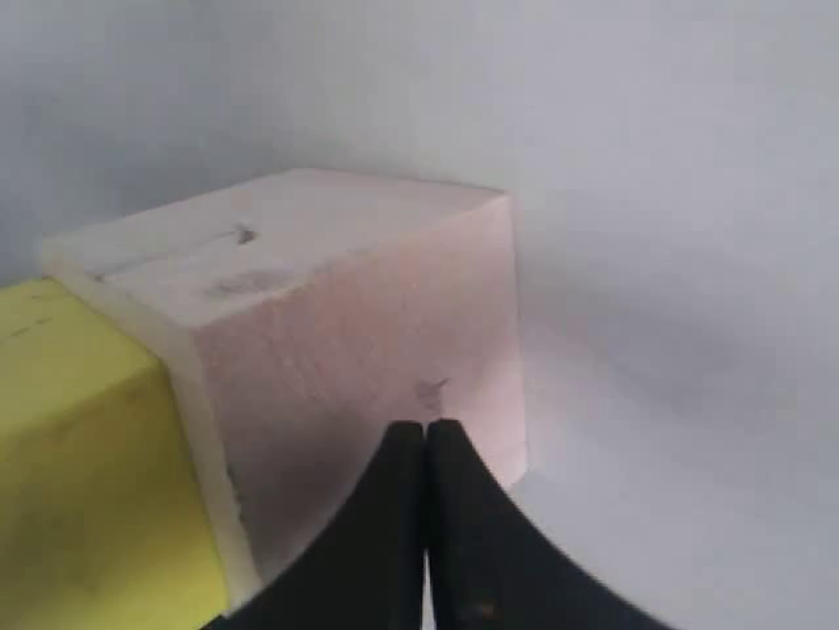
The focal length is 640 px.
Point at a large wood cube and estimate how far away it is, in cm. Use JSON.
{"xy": [319, 307], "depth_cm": 11.8}
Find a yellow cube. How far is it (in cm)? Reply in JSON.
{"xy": [109, 547], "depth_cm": 11.9}
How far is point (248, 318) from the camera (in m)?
0.108
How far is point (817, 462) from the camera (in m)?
0.123
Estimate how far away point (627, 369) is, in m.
0.146
